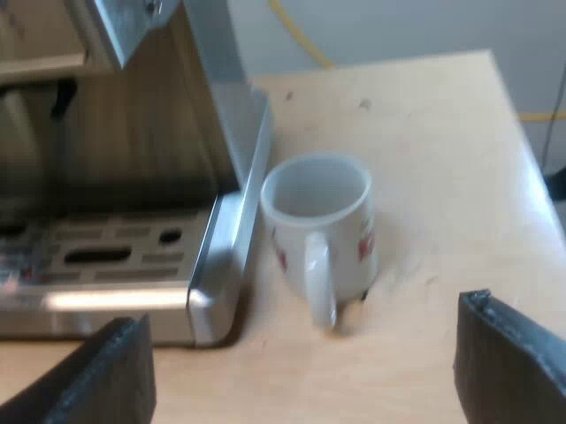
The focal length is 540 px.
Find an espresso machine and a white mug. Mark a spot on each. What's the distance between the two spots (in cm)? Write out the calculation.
Espresso machine: at (136, 130), depth ≈ 44.0 cm
White mug: at (317, 207), depth ≈ 44.9 cm
Offset in the image plane ≈ 15.9 cm
Depth offset = 44.9 − 44.0 = 0.9 cm
Straight-line distance = √(offset in the image plane² + depth offset²) = √(15.9² + 0.9²) = 15.9 cm
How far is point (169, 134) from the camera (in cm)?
44.0
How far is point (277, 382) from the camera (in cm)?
38.6
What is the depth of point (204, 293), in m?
0.388
